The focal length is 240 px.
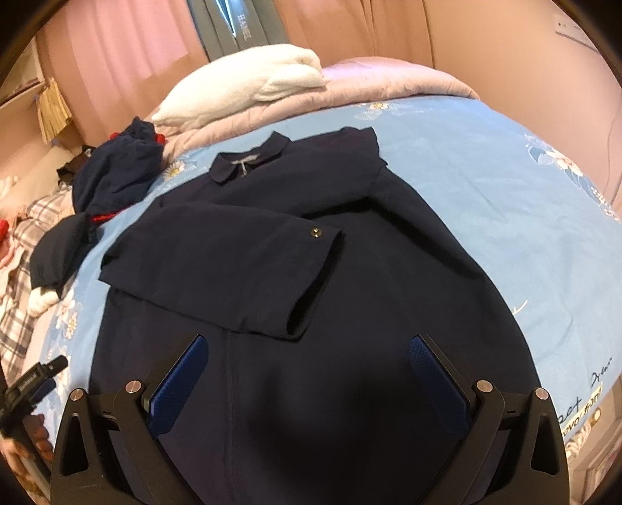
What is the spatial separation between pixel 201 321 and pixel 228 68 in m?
0.704

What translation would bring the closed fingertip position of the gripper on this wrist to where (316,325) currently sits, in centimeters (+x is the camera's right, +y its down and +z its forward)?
(0.5, 1.3, 7.0)

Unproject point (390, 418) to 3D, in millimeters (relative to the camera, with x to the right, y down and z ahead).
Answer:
(57, 107, 138)

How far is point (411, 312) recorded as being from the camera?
0.604 feet

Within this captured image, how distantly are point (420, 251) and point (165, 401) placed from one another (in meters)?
0.230

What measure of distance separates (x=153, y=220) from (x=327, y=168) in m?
0.254

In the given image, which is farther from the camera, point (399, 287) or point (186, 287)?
point (186, 287)

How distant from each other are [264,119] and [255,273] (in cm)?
56.5

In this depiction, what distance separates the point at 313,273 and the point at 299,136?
41.5 centimetres

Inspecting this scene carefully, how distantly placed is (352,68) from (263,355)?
1031mm

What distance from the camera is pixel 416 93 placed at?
54.2cm

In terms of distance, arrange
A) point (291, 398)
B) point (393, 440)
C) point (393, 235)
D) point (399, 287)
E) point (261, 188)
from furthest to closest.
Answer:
point (261, 188)
point (393, 235)
point (399, 287)
point (291, 398)
point (393, 440)

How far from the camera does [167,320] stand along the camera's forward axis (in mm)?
241

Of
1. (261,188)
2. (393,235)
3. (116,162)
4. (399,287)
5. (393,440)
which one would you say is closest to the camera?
(393,440)

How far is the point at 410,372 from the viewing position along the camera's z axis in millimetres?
154

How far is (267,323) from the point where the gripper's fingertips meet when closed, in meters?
0.075

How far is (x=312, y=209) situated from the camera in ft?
0.897

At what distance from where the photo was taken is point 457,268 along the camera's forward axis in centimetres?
18.3

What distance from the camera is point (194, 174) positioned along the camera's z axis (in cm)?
51.1

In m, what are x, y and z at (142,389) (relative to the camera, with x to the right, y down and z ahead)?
(-0.062, 0.045, 0.064)

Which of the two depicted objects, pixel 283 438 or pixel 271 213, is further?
pixel 271 213

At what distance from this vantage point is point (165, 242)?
0.912 ft

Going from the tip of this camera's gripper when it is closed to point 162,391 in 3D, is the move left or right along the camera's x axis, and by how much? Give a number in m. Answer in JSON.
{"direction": "left", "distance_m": 0.055}

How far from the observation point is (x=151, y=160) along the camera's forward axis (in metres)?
0.494

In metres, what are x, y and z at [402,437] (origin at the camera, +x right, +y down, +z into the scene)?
(0.065, 0.119, 0.126)

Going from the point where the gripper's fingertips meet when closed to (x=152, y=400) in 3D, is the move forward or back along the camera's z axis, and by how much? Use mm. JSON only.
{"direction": "back", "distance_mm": 69}

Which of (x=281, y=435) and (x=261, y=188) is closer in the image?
(x=281, y=435)
